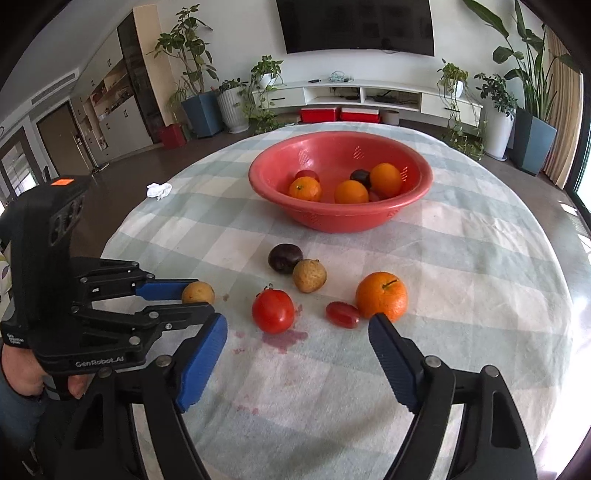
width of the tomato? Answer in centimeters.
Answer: 3.2
